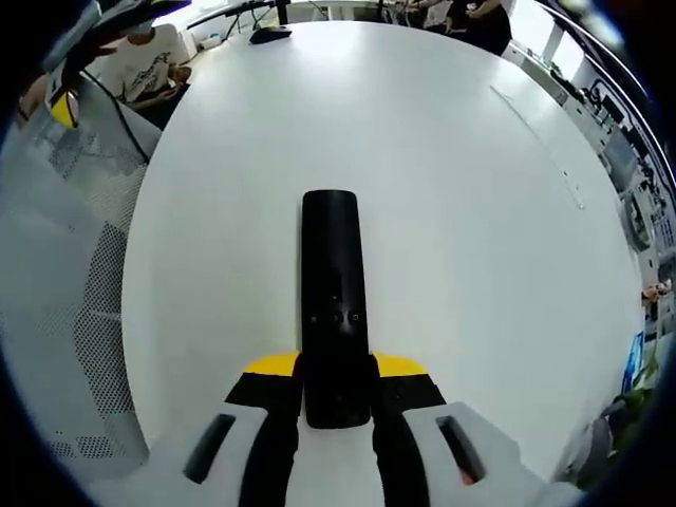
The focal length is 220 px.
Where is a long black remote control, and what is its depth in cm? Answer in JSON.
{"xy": [334, 298], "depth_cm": 12.3}
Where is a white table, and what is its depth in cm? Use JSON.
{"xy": [444, 158], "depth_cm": 18.1}
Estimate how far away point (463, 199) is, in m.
0.17
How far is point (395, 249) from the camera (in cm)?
14.9
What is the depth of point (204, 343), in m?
0.12
